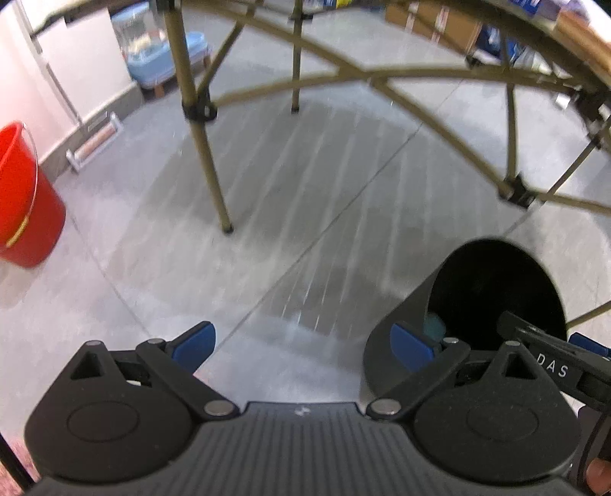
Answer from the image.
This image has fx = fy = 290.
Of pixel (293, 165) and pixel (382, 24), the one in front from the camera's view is pixel (293, 165).
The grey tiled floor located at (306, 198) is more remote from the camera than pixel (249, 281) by 84 mm.
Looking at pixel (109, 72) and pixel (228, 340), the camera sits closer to pixel (228, 340).
